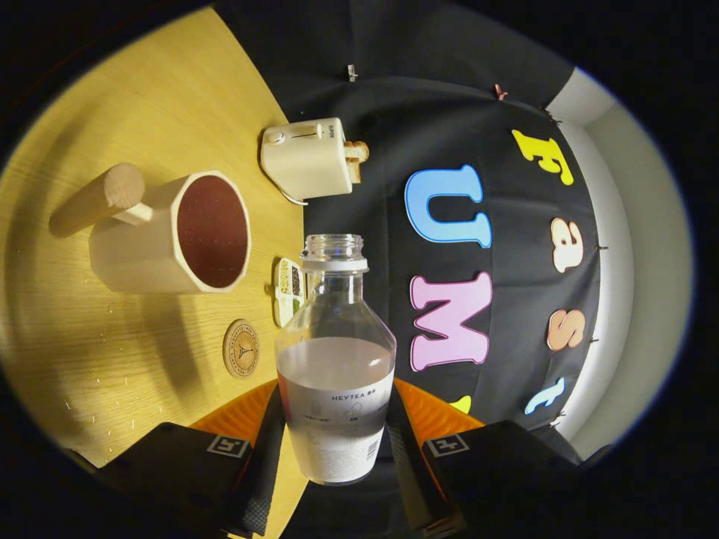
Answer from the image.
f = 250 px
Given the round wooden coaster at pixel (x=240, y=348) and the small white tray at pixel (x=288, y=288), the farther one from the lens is the small white tray.
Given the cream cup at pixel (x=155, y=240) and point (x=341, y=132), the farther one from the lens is point (x=341, y=132).
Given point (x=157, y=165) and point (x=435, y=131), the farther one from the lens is point (x=435, y=131).
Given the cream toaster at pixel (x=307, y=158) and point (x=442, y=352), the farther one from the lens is point (x=442, y=352).
